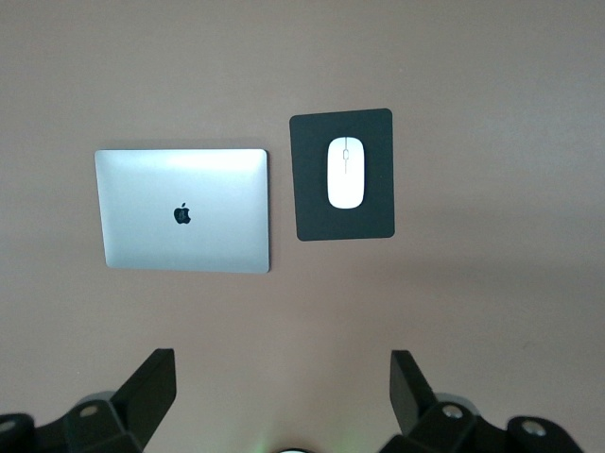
### Report the depth value at the mouse. Give it in mm. Roughly is fine. Answer in a sentence.
The estimated depth of the mouse from the camera is 592 millimetres.

### Guess how far the spot at pixel (588, 340) is from the lens. Give it in mm. Roughly is fine. Answer in a sentence.
The image puts the spot at pixel (588, 340) at a depth of 616 millimetres.

### how far away is the spot at pixel (294, 377) from the camera in this shot
Give it in mm. Roughly is fine. Answer in a sentence.
Relative to the camera, the spot at pixel (294, 377) sits at a depth of 685 millimetres.

